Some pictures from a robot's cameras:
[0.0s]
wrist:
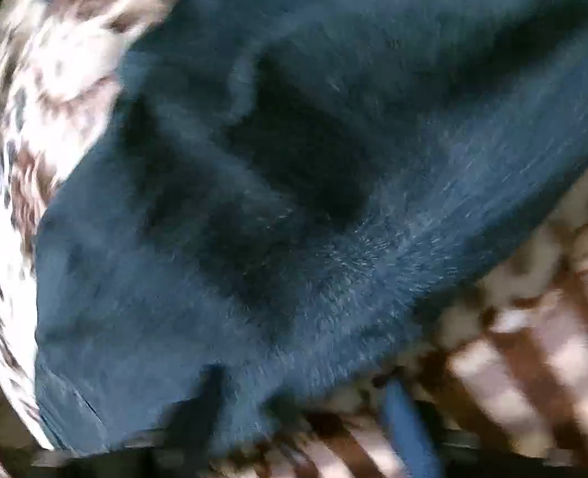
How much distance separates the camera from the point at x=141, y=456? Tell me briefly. 0.065 metres or so.
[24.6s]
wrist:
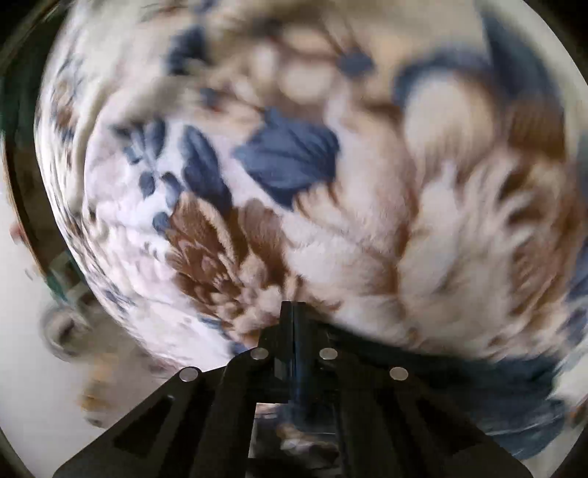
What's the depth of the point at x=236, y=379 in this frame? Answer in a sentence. I'd estimate 0.065 metres.
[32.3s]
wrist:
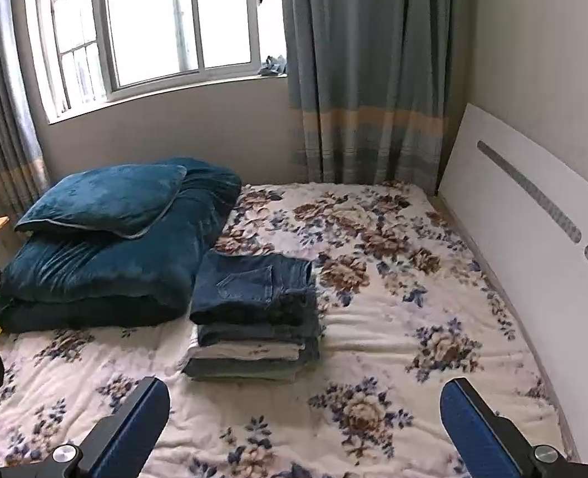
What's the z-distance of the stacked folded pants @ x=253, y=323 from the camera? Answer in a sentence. The camera is 0.702 metres from the stacked folded pants @ x=253, y=323.
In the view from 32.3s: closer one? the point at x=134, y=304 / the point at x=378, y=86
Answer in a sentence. The point at x=134, y=304 is closer to the camera.
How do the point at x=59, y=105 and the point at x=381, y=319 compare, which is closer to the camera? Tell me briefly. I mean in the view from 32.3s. Going with the point at x=381, y=319.
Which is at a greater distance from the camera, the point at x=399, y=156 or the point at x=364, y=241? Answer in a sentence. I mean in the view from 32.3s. The point at x=399, y=156 lies farther out.
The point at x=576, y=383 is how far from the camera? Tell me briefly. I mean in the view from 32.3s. Estimated at 0.571 metres.
